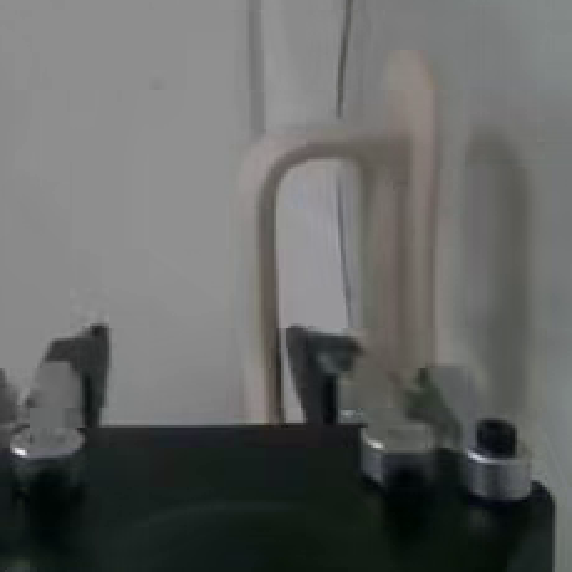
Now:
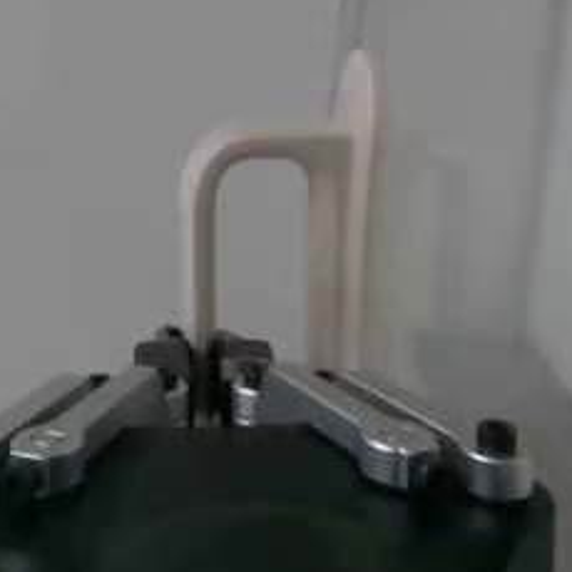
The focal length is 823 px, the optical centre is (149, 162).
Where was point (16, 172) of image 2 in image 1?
out of view
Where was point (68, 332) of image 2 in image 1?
out of view
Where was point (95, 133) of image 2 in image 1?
out of view
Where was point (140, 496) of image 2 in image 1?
on the gripper
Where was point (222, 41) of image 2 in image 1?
out of view
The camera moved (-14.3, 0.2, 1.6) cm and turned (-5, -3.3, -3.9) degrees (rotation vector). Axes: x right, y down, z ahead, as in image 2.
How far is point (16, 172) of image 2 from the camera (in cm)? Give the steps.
In image 1: out of view, so can't triangulate
Estimated depth ≈ 56.1 cm
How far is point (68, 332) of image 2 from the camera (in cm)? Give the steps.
In image 1: out of view, so can't triangulate
Estimated depth ≈ 59.4 cm
